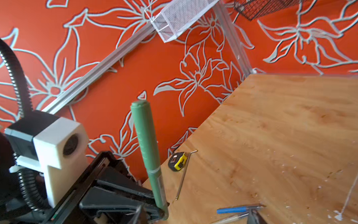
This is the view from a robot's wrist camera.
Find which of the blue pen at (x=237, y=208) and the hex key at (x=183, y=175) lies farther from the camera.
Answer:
The hex key is deeper.
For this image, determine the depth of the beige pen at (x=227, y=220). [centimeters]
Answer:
Estimated at 38.2 centimeters.
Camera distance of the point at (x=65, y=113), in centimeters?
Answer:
Approximately 64.1 centimeters.
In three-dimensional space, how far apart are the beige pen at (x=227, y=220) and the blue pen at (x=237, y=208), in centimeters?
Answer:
3.5 centimeters or so.
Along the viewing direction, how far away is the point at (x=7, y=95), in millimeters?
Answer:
Looks like 584 millimeters.
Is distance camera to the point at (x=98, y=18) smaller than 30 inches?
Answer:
Yes
